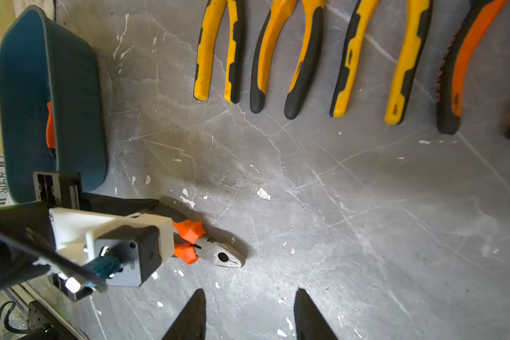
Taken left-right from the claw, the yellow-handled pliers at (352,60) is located 7.8 cm right.
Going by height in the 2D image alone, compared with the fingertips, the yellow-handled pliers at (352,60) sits higher.
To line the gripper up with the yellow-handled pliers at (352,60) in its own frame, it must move 9.6 cm up.
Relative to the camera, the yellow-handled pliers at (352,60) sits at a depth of 15.4 cm.
